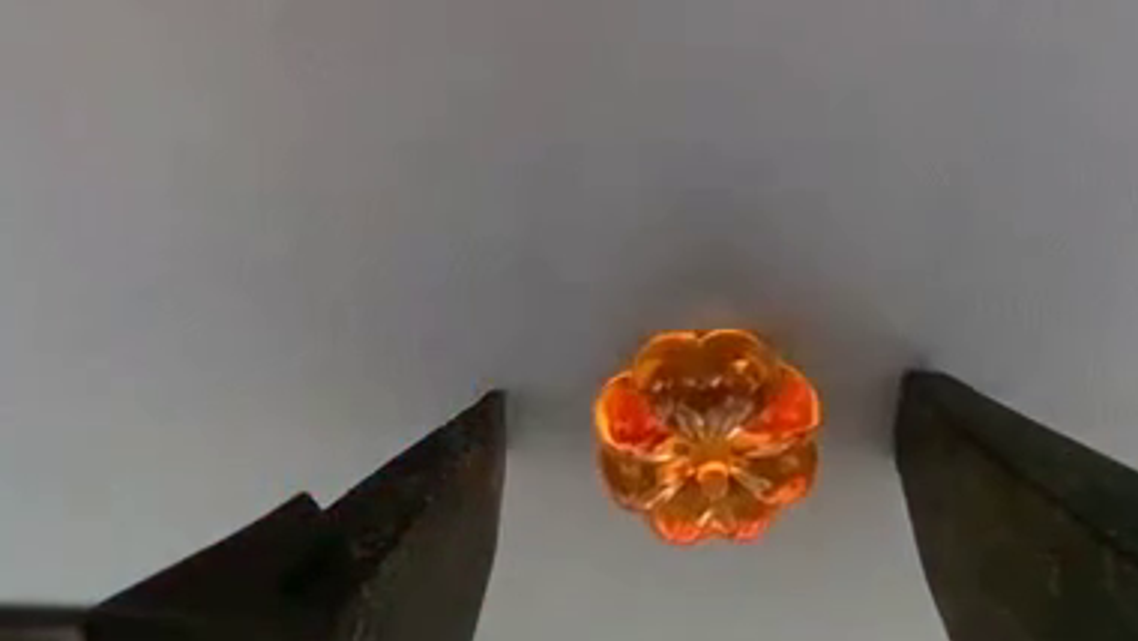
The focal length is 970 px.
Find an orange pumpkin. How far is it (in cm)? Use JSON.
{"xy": [702, 435], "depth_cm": 10.0}
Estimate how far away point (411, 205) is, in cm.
9.9
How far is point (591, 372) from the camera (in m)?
0.105
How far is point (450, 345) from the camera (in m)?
0.104
